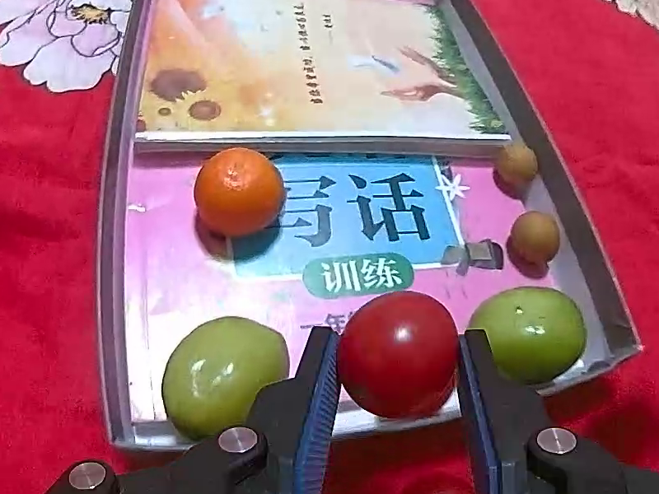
For the small red tomato located at (397, 353), the width is 2.7 cm.
distance from the small red tomato located at (397, 353) to the green oval fruit located at (218, 368) is roughly 7.3 cm
Between the small red tomato located at (397, 353) and the orange located at (237, 186), the one more in the foreground is the small red tomato.
